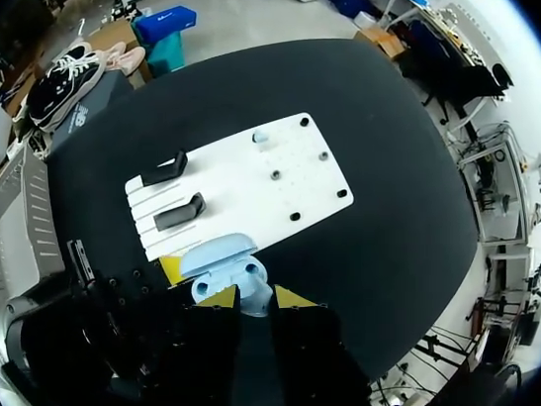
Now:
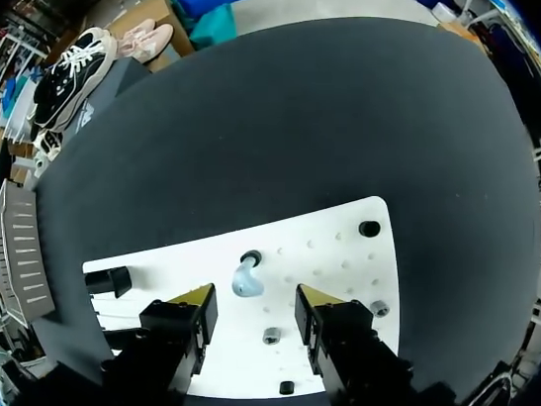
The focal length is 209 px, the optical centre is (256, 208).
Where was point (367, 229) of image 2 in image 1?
[303, 121]
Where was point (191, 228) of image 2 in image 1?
[220, 136]
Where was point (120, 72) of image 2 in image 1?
[110, 81]
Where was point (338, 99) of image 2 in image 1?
[280, 80]
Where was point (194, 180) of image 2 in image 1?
[218, 115]
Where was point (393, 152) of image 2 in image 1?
[309, 98]
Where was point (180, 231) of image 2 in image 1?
[213, 139]
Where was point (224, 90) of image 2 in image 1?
[225, 78]
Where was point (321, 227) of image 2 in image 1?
[284, 124]
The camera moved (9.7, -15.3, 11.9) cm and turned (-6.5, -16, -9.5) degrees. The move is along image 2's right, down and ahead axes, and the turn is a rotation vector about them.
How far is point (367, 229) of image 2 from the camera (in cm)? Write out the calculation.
Same point in image 1: (303, 121)
Lens distortion: too large to triangulate
Depth ≈ 11.8 cm
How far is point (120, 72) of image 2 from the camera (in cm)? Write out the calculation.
Same point in image 1: (110, 81)
Lens distortion: too large to triangulate
Depth ≈ 34.3 cm
